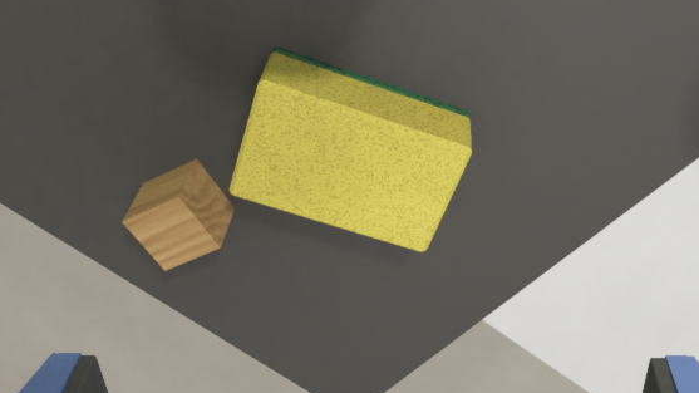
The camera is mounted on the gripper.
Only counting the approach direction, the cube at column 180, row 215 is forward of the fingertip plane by 10 inches.
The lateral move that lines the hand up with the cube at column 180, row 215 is 5 inches to the left.
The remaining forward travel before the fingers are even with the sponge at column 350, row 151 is 10 inches.
